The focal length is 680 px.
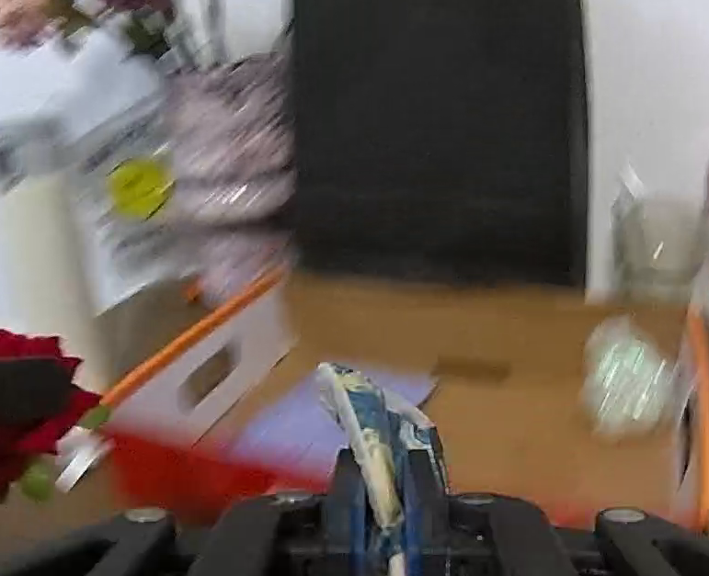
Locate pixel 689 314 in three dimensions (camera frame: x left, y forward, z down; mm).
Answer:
(-226, 425, 17)

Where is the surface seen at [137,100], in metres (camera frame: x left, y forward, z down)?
(0.241, 0.713, -0.208)

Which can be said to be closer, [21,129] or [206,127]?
[21,129]

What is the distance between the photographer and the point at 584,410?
0.450m

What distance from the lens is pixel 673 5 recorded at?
0.507m

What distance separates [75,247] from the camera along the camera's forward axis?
48.6 centimetres

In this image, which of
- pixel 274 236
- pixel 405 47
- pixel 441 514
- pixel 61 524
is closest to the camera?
pixel 441 514

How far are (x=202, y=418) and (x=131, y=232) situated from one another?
0.369m

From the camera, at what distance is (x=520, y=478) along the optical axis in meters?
0.393

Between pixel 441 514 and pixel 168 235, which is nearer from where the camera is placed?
pixel 441 514

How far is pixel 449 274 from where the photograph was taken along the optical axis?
57.1 centimetres

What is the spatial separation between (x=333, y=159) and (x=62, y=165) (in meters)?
0.231

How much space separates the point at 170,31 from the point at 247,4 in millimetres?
119

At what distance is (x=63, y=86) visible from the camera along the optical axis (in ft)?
2.709

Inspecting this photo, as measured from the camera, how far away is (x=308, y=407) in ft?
1.579

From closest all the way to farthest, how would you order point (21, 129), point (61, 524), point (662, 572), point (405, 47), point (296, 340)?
point (662, 572)
point (61, 524)
point (21, 129)
point (405, 47)
point (296, 340)

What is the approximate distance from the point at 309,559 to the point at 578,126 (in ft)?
1.503

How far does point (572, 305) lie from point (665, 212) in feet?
0.611

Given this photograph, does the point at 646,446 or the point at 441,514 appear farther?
the point at 646,446

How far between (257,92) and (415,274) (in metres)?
0.220

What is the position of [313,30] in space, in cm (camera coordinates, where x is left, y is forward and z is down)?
(3.6, 55.6, -22.0)

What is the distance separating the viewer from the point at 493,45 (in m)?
0.491

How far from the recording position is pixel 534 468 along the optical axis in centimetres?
39.9
